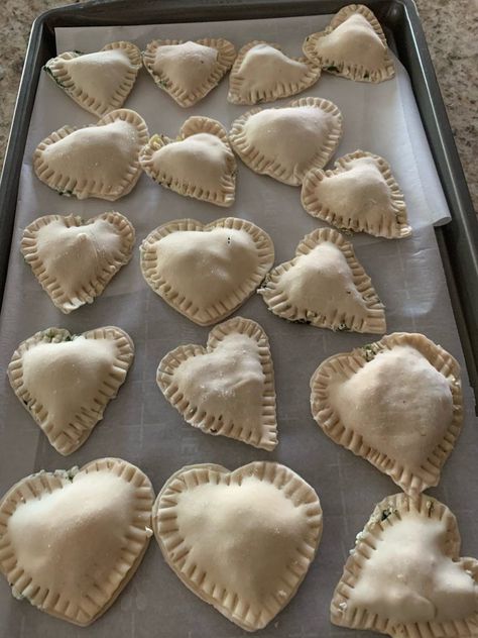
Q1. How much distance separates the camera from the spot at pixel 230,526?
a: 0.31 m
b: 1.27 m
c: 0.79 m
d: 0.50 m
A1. d

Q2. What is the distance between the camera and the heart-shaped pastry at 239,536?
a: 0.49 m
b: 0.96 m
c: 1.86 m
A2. a

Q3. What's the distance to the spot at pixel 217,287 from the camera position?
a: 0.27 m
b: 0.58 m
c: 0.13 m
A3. b

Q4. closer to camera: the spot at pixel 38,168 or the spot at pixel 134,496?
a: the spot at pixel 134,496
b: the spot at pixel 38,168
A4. a

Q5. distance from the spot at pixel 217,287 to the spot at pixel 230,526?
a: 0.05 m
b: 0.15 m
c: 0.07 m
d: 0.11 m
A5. b

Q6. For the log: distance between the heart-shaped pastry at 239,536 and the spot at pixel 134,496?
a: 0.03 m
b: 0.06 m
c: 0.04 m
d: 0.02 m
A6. b

